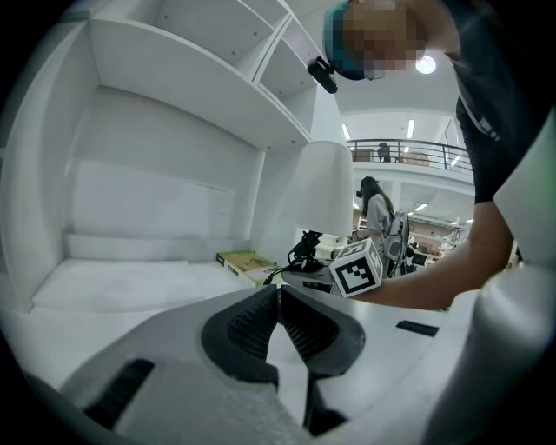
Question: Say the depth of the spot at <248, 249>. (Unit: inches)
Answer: 23 in

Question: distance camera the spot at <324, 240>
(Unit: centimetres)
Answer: 124 cm

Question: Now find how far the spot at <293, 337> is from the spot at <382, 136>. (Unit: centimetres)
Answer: 554 cm

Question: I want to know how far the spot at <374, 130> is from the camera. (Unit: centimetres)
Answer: 335 cm

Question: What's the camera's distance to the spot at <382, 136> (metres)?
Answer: 3.24 m

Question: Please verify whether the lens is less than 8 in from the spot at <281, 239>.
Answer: nope

